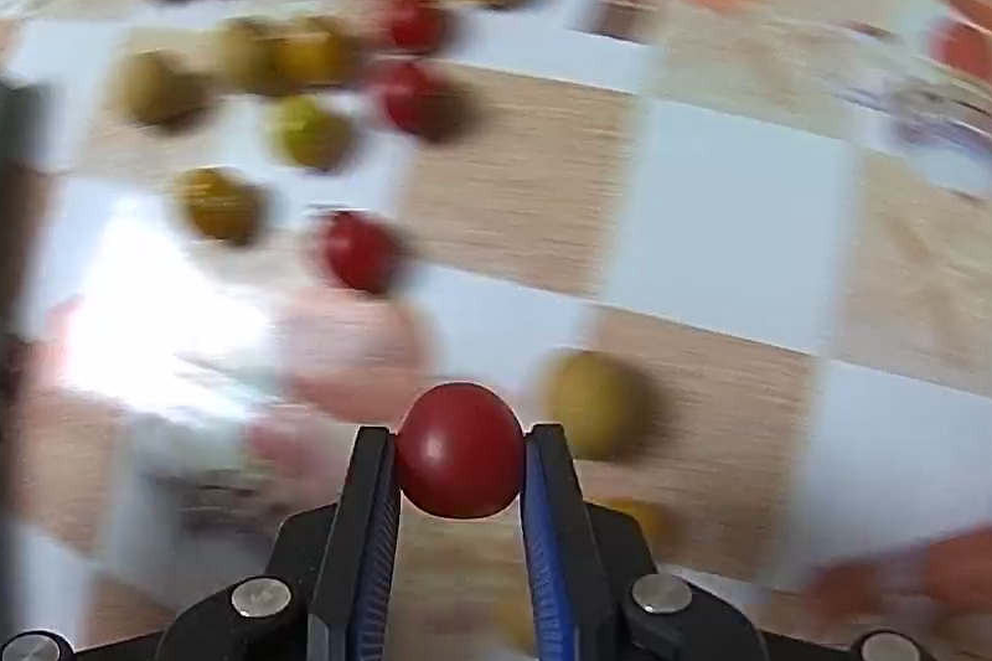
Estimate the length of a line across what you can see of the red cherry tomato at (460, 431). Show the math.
Real size ≈ 2.2 cm
Edges: (460, 382), (460, 520)
Size in pixels = 520 - 382 = 138 px
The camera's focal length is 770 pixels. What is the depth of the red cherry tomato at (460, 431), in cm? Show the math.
Depth = focal length * real size / size in pixels = 770 * 2.2 / 138 = 12.3 cm
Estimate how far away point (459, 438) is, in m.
0.12
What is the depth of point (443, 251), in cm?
22.1
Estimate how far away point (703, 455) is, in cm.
19.2
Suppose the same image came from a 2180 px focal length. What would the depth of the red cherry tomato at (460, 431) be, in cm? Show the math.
Depth = focal length * real size / size in pixels = 2180 * 2.2 / 138 = 34.8 cm
